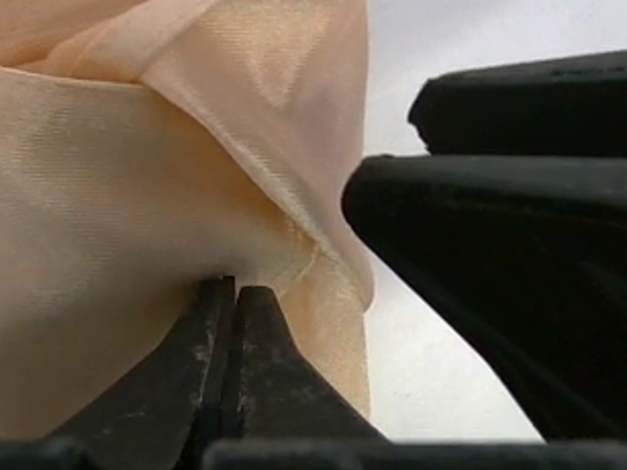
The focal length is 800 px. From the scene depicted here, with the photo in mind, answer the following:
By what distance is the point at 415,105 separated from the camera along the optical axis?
0.13m

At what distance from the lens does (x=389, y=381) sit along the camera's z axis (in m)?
0.21

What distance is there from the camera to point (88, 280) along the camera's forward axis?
4.82 inches

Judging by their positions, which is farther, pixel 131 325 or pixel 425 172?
pixel 131 325

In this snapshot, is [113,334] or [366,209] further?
[113,334]

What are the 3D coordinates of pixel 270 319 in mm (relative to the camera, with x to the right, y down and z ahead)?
(-6, 12, 119)

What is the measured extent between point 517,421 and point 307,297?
133mm

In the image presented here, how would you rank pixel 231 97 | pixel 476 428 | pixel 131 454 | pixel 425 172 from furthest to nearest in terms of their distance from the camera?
1. pixel 476 428
2. pixel 231 97
3. pixel 425 172
4. pixel 131 454

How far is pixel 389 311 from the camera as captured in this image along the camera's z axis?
206 mm

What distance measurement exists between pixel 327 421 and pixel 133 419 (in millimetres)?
20

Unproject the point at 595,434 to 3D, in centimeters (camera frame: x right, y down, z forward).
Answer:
(3.5, 2.5, 10.2)

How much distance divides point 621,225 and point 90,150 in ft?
0.24

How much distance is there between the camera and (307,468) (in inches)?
1.32

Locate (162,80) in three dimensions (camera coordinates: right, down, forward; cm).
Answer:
(-2.2, -2.2, 11.4)

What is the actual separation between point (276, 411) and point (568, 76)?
6.0 centimetres

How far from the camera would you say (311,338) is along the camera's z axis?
154 mm

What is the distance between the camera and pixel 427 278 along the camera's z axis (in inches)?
4.23

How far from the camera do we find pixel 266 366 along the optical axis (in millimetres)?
100

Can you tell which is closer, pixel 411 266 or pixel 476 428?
pixel 411 266

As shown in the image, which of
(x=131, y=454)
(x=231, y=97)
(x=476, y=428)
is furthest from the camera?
(x=476, y=428)

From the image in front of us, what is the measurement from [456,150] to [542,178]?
3.7 cm

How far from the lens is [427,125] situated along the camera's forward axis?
0.13 m
